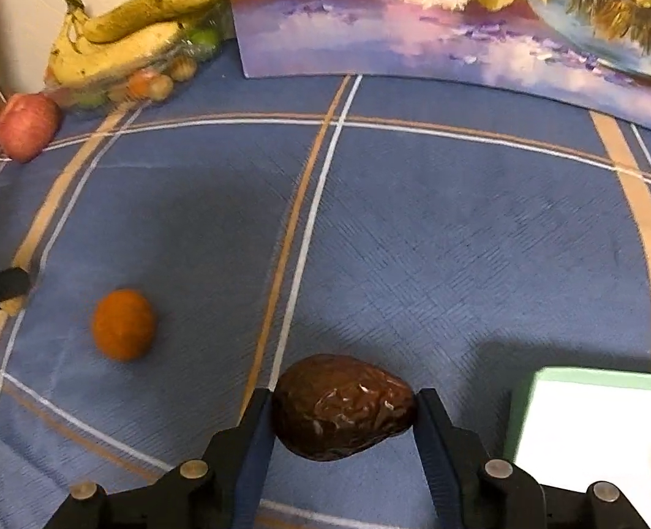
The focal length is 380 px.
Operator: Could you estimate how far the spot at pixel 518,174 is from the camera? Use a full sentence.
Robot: The spot at pixel 518,174 has a depth from the camera of 7.8 in.
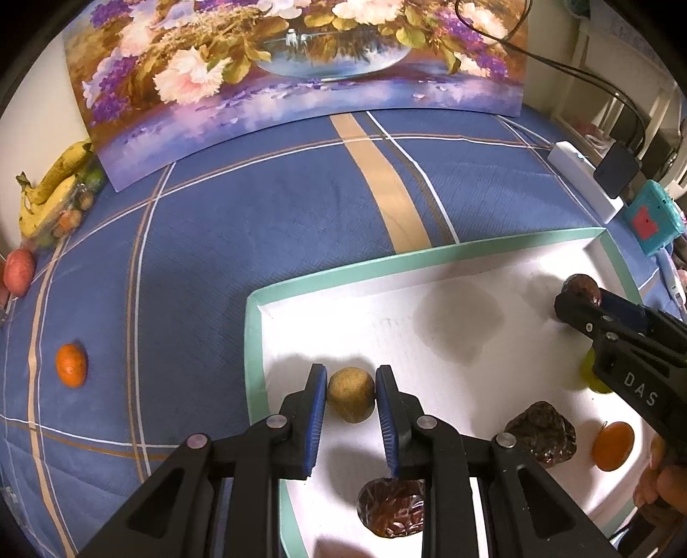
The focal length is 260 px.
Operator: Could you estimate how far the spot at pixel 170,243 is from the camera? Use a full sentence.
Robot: The spot at pixel 170,243 has a depth from the camera of 6.8 in.
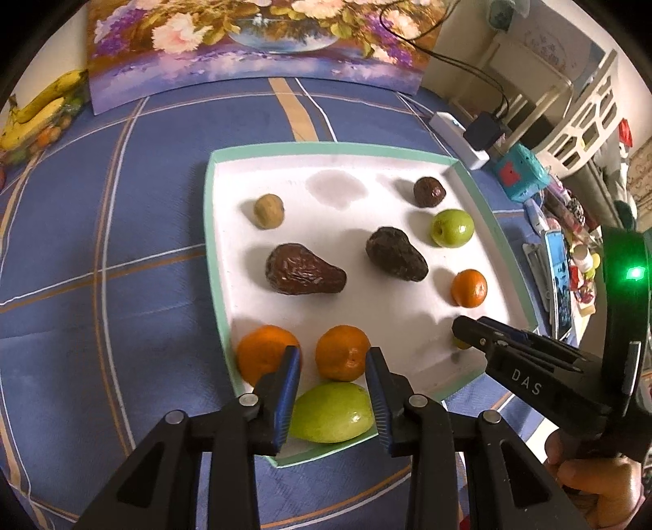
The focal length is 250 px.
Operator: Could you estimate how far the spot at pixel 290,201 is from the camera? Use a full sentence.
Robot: The spot at pixel 290,201 has a depth from the camera of 7.9 in.
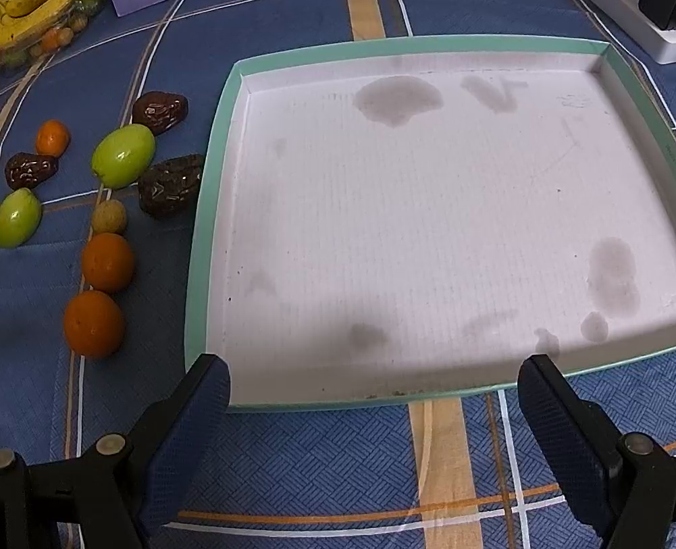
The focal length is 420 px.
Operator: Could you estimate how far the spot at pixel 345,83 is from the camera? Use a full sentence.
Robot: The spot at pixel 345,83 has a depth from the camera of 10.8 in.
